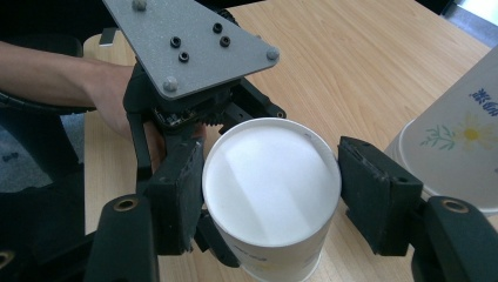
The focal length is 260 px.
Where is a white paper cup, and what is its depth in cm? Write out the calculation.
Location: (271, 175)
Edge pixels: (204, 200), (337, 200)
Size in pixels = 337 - 204 = 133 px
Actual size ≈ 4.6 cm
Depth = focal length × actual size / size in pixels = 260 × 4.6 / 133 = 9.0 cm
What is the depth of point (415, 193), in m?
0.069
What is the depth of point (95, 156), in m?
0.287
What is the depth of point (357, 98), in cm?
33.6
